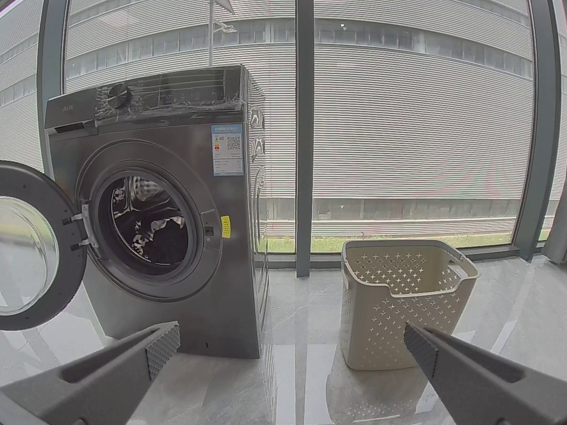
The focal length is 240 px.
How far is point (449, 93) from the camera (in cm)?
100.9
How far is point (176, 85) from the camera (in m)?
0.460
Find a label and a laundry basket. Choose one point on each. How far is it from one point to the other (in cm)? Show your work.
Label: at (224, 135), depth ≈ 49.0 cm
Laundry basket: at (398, 284), depth ≈ 78.9 cm
Difference across the image ≈ 68.2 cm
Depth difference = 78.9 − 49.0 = 29.9 cm
Straight-line distance = √(difference across the image² + depth difference²) = √(68.2² + 29.9²) = 74.5 cm
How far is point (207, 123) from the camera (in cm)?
48.3
